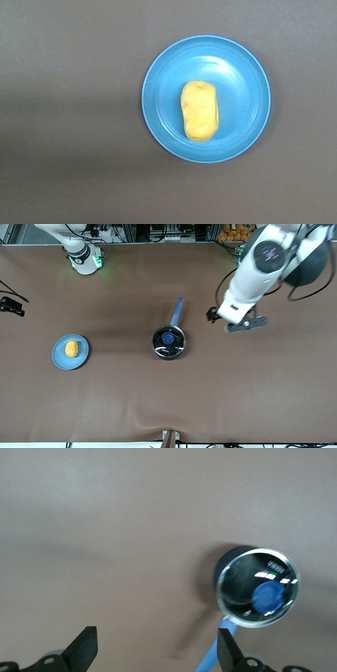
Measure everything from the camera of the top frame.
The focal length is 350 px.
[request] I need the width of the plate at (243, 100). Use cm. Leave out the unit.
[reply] 19.8
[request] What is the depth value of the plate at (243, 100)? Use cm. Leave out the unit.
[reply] 55.4
